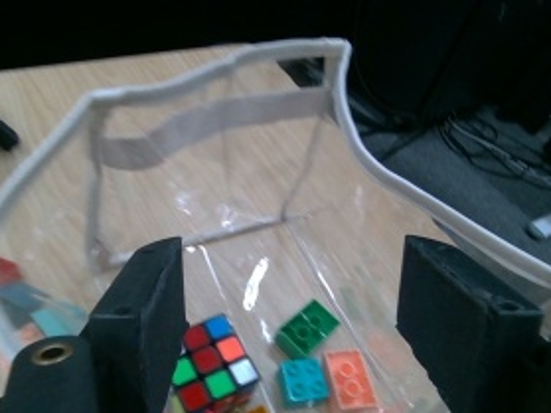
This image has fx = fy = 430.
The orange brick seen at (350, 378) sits fourteen inches from the camera.
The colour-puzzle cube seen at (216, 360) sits eleven inches from the camera.
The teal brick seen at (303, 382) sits thirteen inches from the camera.
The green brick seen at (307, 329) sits fourteen inches from the camera.
